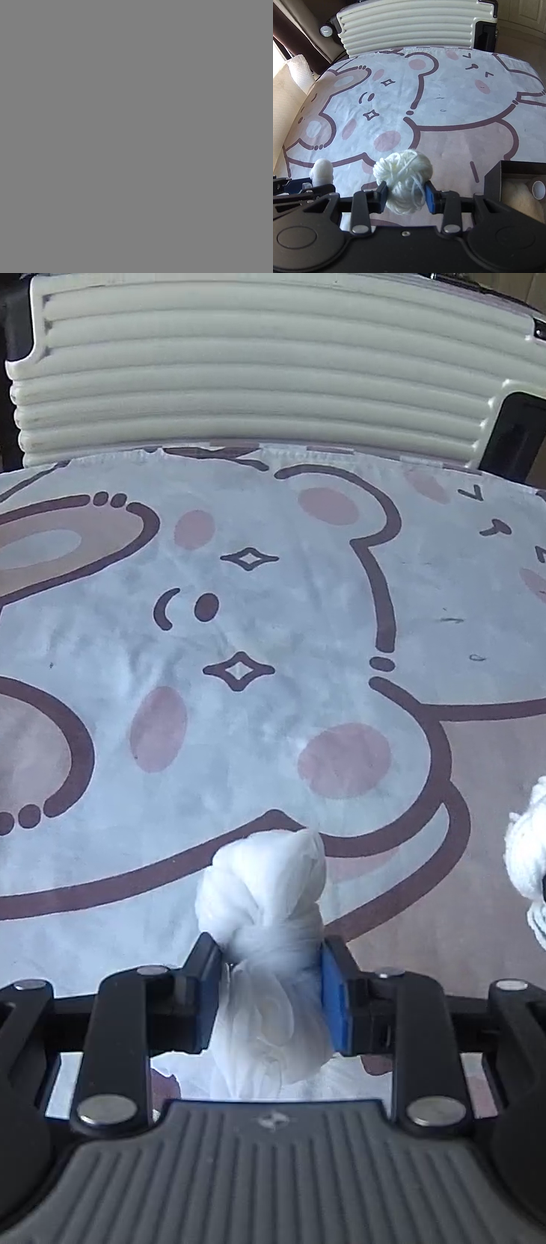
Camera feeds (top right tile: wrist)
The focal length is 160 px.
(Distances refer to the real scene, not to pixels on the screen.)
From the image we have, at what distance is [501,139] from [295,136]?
0.504 meters

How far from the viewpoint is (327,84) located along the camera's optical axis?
1.441 ft

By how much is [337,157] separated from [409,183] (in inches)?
8.61

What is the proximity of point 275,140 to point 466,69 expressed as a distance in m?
0.575

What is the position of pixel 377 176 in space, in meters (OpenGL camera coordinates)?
(-0.028, -0.035, -0.132)

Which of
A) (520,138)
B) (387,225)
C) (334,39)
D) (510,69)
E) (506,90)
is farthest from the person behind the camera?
(334,39)

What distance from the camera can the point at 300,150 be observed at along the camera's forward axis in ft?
1.062

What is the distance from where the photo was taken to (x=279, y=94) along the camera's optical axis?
0.331 meters

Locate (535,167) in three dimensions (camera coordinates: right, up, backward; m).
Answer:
(0.175, -0.039, -0.159)

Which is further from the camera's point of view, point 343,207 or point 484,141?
point 484,141

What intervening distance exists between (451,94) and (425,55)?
167 millimetres

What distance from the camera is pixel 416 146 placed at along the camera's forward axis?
10.52 inches

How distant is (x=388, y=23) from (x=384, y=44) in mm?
81

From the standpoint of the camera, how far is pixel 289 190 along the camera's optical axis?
14.6cm

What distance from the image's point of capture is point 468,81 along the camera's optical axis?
1.076 feet

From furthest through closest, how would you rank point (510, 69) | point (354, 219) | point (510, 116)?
1. point (510, 69)
2. point (510, 116)
3. point (354, 219)

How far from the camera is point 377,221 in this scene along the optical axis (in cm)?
21.4

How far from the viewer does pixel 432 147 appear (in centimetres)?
26.1

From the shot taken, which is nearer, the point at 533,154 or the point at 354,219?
the point at 354,219

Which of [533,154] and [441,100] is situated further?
[441,100]

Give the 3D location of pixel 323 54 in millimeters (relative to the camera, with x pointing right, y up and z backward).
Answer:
(-317, 312, -456)

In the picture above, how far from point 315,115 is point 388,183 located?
0.362 m

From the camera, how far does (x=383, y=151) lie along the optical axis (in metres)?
0.273
